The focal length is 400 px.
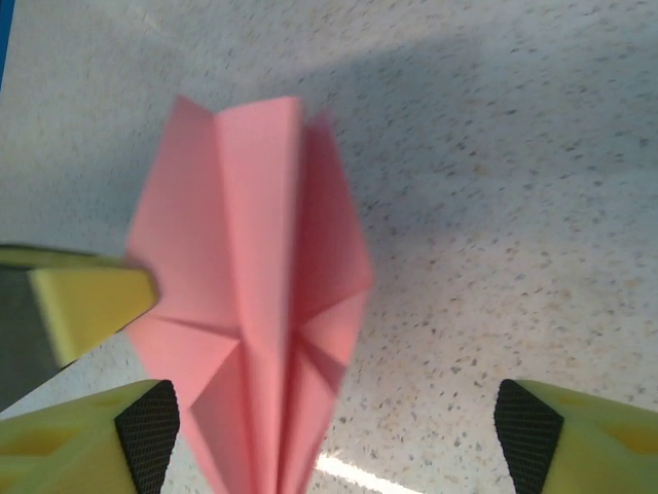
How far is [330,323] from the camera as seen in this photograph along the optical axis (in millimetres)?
157

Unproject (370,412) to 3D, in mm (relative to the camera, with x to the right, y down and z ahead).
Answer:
(22, 87, 217)

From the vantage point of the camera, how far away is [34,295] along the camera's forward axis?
0.134 m

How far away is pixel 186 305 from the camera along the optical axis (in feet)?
0.531

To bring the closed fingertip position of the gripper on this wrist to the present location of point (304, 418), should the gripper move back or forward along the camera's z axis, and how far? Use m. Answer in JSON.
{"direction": "forward", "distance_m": 0.054}

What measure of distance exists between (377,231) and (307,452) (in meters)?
0.122

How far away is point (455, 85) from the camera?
0.214m

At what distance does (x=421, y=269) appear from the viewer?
213 millimetres

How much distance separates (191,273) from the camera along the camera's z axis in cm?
16.2

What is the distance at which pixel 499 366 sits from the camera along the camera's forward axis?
0.616ft

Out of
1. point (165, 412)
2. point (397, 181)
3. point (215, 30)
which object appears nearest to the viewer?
point (165, 412)

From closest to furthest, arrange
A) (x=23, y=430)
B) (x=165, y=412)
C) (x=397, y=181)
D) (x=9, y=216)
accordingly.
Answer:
(x=23, y=430) → (x=165, y=412) → (x=397, y=181) → (x=9, y=216)

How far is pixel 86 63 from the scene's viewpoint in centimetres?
42.4

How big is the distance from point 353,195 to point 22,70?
526 millimetres

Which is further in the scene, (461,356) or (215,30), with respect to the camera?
(215,30)

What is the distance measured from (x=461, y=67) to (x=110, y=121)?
332 millimetres

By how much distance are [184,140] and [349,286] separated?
91 mm

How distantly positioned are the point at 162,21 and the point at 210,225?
29.8 centimetres

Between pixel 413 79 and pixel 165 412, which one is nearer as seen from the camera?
pixel 165 412

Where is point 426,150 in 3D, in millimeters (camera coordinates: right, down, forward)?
(52, -55, 219)

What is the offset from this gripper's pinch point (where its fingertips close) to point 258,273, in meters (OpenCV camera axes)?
(-0.029, -0.026, 0.064)

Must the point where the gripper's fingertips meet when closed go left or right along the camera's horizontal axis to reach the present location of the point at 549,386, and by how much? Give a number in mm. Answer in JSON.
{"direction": "right", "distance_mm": 45}

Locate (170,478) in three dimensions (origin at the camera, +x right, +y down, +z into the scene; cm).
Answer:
(-11.6, 16.4, 28.9)

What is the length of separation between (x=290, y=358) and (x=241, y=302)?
0.100 feet

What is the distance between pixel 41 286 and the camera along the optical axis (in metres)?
0.133

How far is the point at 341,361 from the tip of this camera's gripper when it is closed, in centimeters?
5.9
